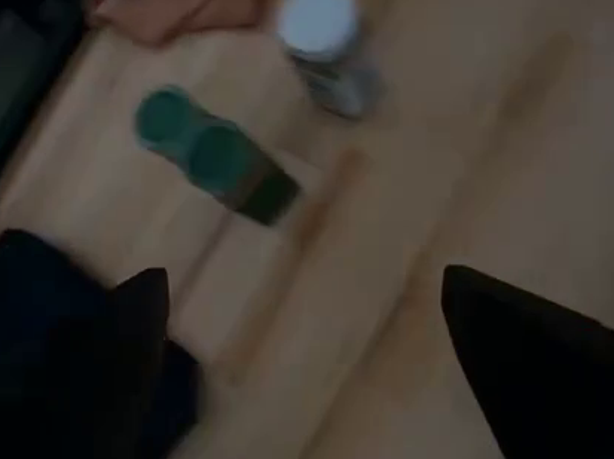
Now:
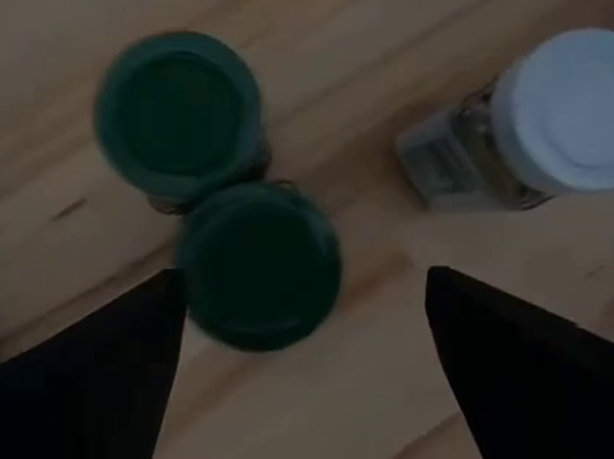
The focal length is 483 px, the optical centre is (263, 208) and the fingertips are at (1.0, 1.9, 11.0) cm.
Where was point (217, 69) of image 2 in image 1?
[169, 93]
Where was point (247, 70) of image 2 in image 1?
[186, 92]
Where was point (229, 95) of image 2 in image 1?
[176, 102]
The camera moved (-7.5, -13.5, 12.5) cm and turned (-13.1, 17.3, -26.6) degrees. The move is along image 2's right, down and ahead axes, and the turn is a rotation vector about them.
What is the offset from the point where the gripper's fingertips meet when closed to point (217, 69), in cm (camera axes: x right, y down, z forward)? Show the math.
Same point in image 1: (169, 93)
Lens distortion: small
With the camera's turn undone = (169, 93) rotated by (13.1, -17.3, 26.6) degrees = (96, -123)
Disparity in y = -123 - 69 = -192 px
Pixels from centre = -123 - 208 = -331 px
Depth = (focal length * move down - pixels from centre * move ahead) / disparity = (483 * (-13.5) - (-331) * 12.5) / (-192) = (-6520.5 - (-4137.5)) / (-192) = -2383 / (-192) = 12.4 cm
Right of the camera = (x - centre x) * depth / focal length = (217 - 263) * 12.4 / 483 = -1.2 cm
Down from the camera = (y - centre y) * depth / focal length = (69 - 208) * 12.4 / 483 = -3.6 cm
Offset = (right, down, depth) - fingertips = (-1.2, -3.6, 12.4) - (1.0, 1.9, 11.0) = (-2.2, -5.5, 1.4) cm
Would closing now pinch that exact spot? no
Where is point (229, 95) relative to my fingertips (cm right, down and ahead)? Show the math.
Same point in image 1: (176, 102)
Lens distortion: small
With the camera's turn undone = (176, 102) rotated by (13.1, -17.3, 26.6) degrees = (100, -107)
Disparity in y = -107 - 95 = -202 px
Pixels from centre = -107 - 208 = -315 px
Depth = (focal length * move down - pixels from centre * move ahead) / disparity = (483 * (-13.5) - (-315) * 12.5) / (-202) = (-6520.5 - (-3937.5)) / (-202) = -2583 / (-202) = 12.8 cm
Right of the camera = (x - centre x) * depth / focal length = (229 - 263) * 12.8 / 483 = -0.9 cm
Down from the camera = (y - centre y) * depth / focal length = (95 - 208) * 12.8 / 483 = -3.0 cm
Offset = (right, down, depth) - fingertips = (-0.9, -3.0, 12.8) - (1.0, 1.9, 11.0) = (-1.9, -4.9, 1.8) cm
Would closing now pinch that exact spot? no
